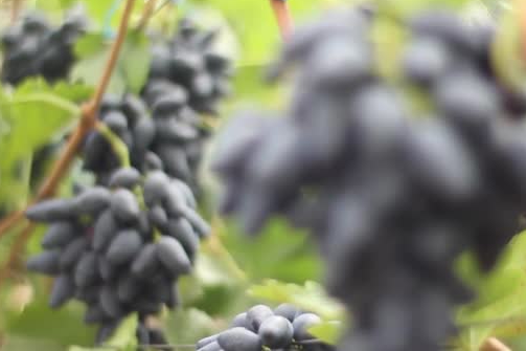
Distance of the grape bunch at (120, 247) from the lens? 35.2 in from the camera.
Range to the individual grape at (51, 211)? Maybe 37.2 in.
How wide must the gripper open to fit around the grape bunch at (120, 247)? The grape bunch at (120, 247): about 4.8 in.
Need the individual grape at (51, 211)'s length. Around 1.4 in long.
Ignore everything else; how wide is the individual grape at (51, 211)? I'd say 0.6 in.
